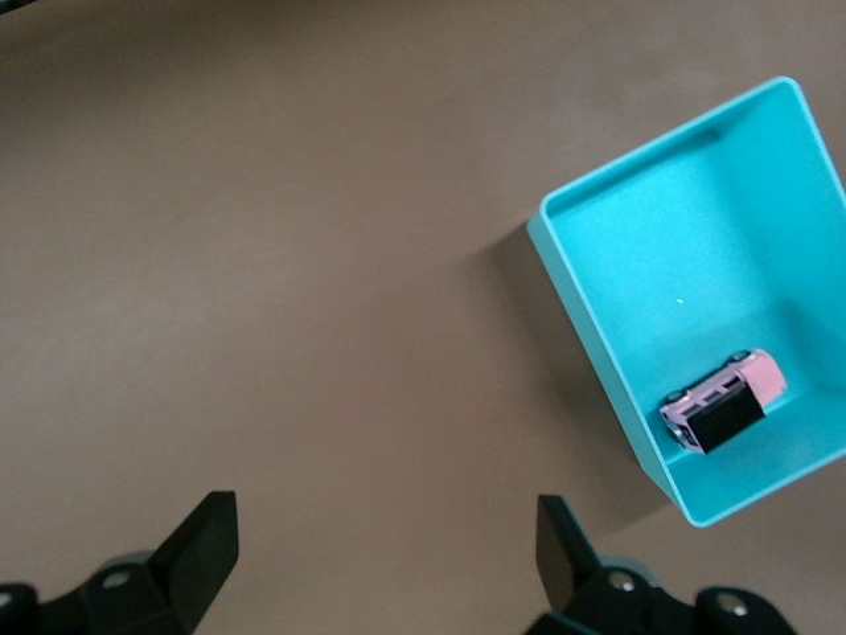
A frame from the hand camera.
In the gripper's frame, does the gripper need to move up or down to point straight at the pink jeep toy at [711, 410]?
Down.
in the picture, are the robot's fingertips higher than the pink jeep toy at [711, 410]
No.
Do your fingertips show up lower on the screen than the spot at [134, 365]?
Yes.
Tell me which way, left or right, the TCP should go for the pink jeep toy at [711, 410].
Right.
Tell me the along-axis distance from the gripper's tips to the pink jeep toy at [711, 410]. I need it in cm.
About 32.4 cm.
